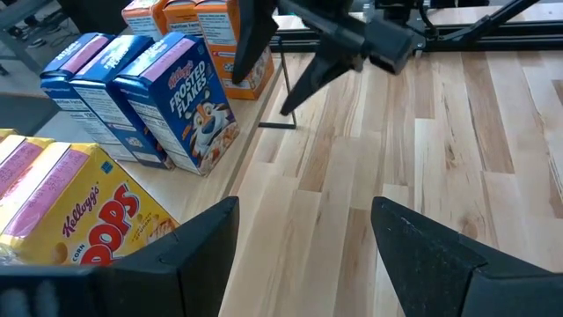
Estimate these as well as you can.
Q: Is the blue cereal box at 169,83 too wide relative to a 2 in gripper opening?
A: Yes.
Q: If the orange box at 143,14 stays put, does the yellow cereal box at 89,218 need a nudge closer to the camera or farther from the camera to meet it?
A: Farther.
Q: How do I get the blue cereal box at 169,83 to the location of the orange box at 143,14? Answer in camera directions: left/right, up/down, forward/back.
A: 2.4 in left, then 3.8 in up, then 3.1 in forward.
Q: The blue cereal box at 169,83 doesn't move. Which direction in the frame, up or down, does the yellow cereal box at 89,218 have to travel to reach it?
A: Up.
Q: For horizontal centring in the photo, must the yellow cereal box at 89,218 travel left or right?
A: Right.
